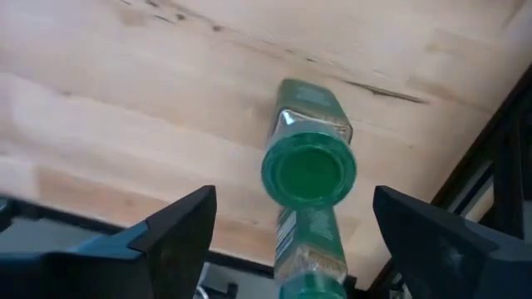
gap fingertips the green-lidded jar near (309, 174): 2.0 centimetres
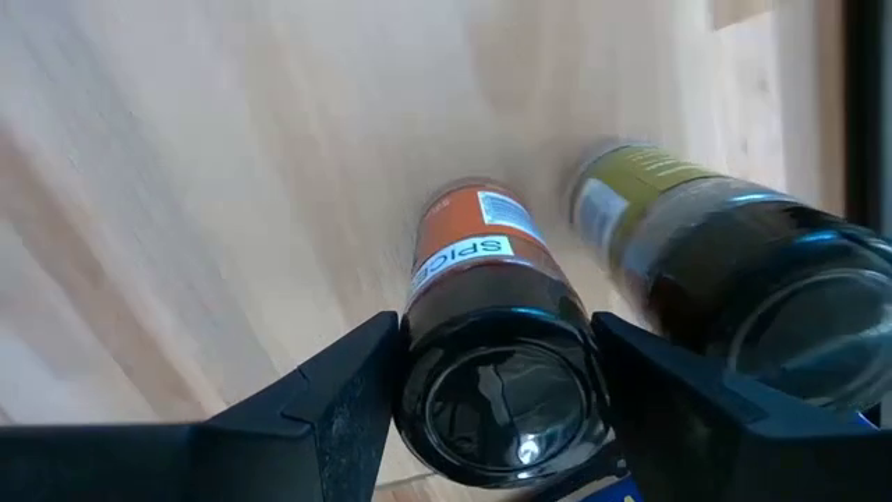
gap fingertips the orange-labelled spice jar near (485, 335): 2.8 centimetres
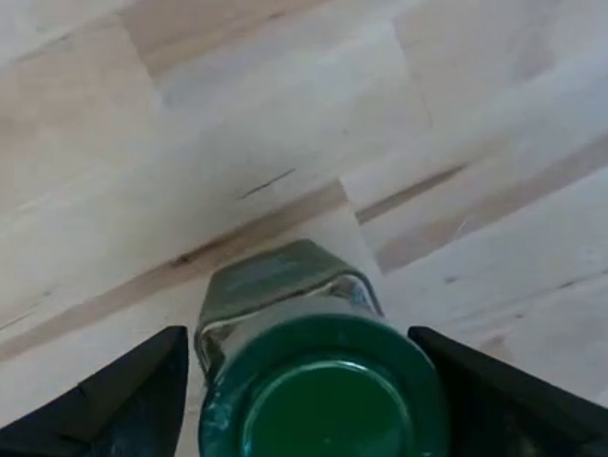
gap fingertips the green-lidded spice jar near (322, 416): 2.8 centimetres
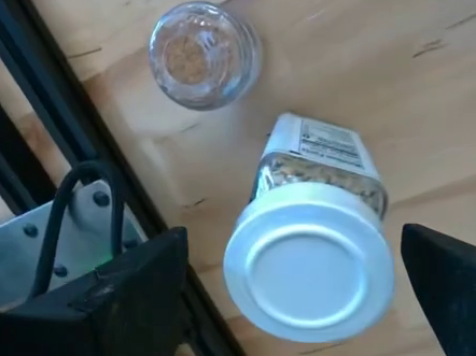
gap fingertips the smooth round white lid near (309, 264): 2.6 centimetres
